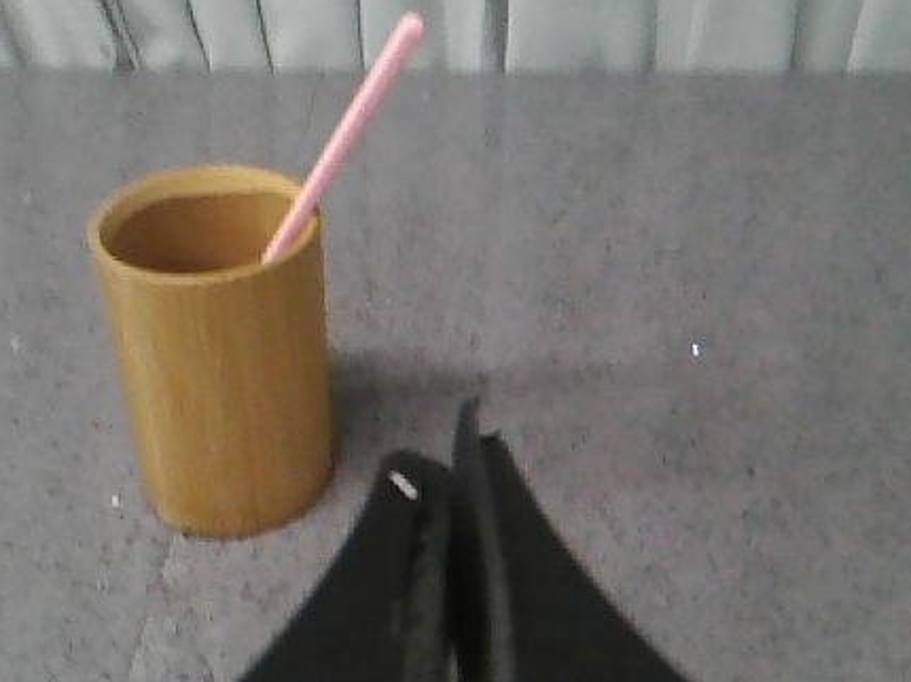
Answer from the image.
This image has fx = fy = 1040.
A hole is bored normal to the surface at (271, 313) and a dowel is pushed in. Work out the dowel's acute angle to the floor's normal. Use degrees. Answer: 87
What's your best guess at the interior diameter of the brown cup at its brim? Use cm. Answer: 8
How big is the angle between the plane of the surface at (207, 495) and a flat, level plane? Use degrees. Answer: 89
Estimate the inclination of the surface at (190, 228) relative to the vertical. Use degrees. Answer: 0
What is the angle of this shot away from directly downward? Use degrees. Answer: 51
